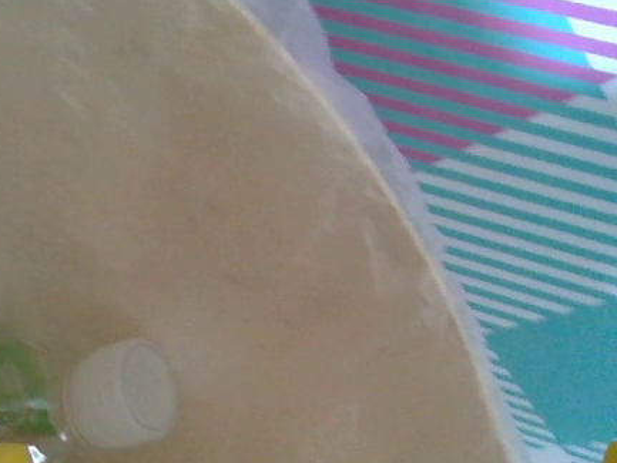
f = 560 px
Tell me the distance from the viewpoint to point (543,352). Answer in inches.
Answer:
about 9.9 inches
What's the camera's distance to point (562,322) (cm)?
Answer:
about 23.8 centimetres
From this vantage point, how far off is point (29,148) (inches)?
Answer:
about 5.3 inches
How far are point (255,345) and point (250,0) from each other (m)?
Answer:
about 0.092 metres
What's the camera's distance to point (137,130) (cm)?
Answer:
about 12.7 centimetres
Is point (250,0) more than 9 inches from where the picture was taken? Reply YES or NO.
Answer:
NO
